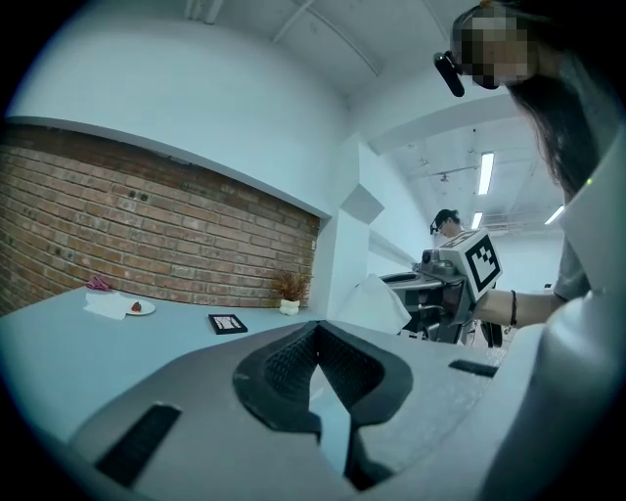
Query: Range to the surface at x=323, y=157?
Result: Approx. 1007 millimetres.
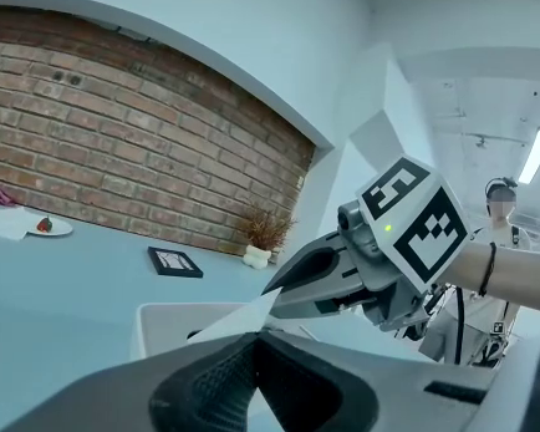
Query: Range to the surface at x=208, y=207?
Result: Approx. 732 millimetres.
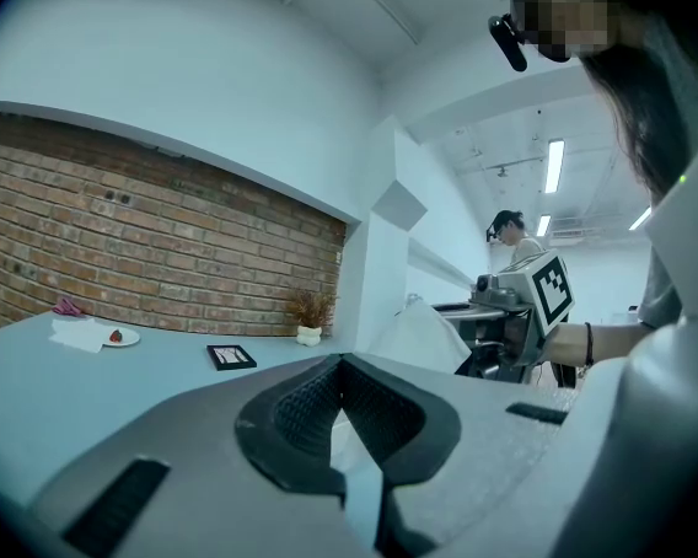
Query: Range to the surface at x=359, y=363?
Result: Approx. 101 millimetres.
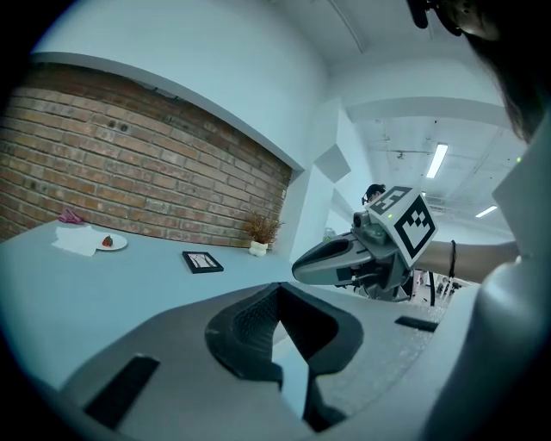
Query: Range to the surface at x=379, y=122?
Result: Approx. 1609 millimetres.
